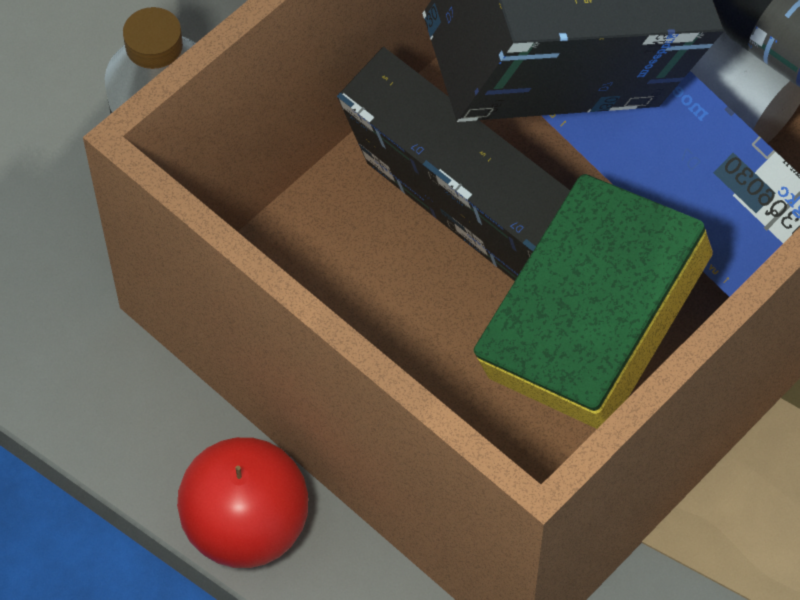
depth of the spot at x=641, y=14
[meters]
1.1
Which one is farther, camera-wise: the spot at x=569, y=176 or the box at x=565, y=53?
spot at x=569, y=176
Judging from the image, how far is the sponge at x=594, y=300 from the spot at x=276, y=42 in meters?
0.2
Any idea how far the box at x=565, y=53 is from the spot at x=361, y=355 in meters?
0.2
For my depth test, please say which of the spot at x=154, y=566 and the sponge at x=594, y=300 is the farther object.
spot at x=154, y=566
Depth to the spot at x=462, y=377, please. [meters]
1.3
